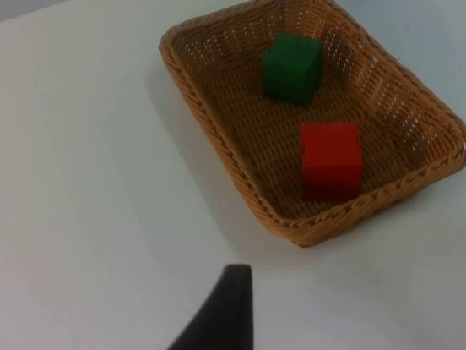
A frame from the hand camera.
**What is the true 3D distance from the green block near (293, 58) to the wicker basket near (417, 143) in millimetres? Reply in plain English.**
The green block near (293, 58) and the wicker basket near (417, 143) are 144mm apart.

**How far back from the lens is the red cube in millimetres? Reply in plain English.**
The red cube sits 421mm from the camera.

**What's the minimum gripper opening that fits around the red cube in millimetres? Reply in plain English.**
Measured across, the red cube comes to 49mm.

